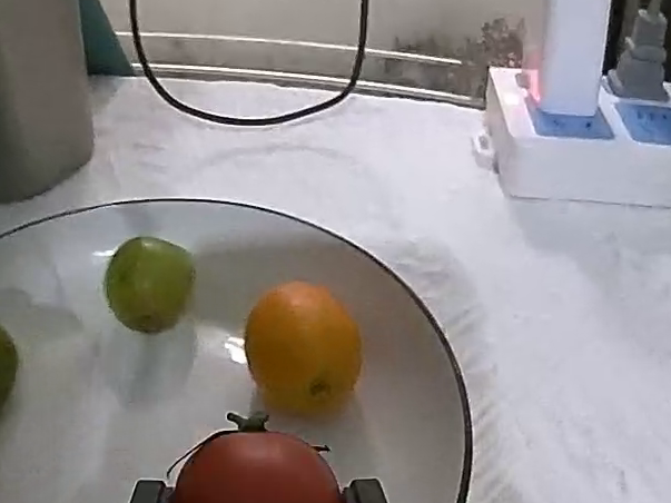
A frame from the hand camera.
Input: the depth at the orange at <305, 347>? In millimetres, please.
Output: approximately 171mm
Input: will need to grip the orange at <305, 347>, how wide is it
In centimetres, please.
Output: approximately 3.1cm
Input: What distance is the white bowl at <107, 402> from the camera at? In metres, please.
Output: approximately 0.198m
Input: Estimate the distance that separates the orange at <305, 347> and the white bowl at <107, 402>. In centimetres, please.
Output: approximately 6.5cm
